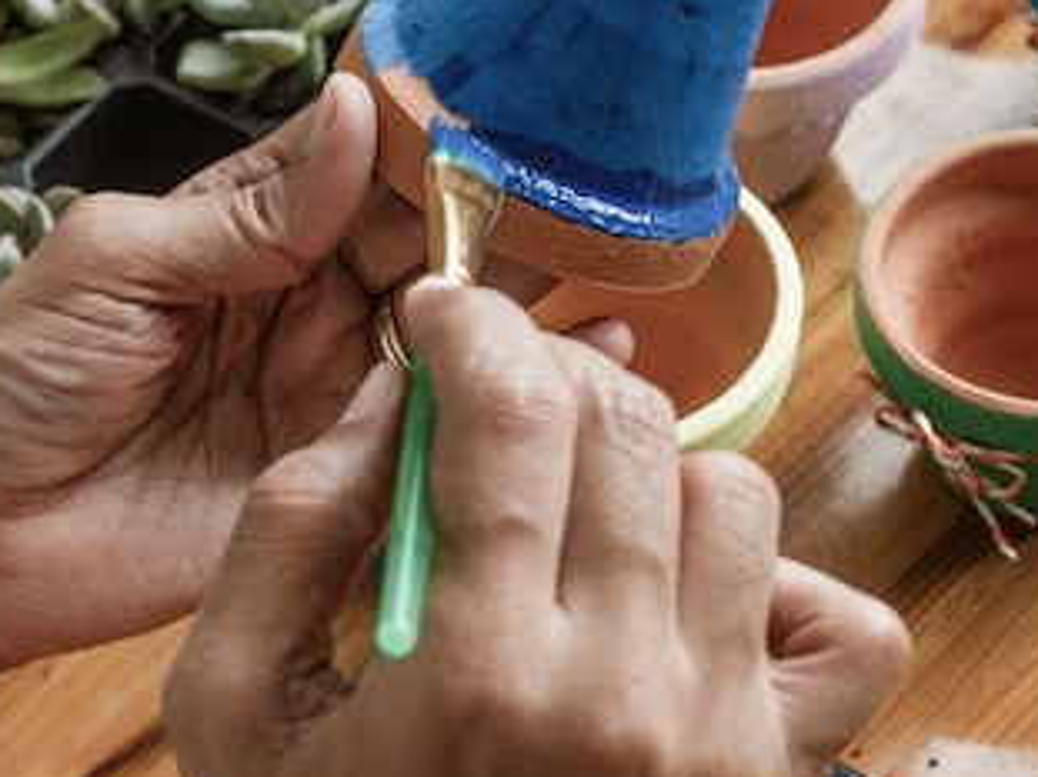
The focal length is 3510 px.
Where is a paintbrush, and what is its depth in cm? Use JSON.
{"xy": [455, 261], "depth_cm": 60.0}
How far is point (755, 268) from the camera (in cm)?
71.4
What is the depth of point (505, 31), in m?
0.611
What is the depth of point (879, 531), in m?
0.746
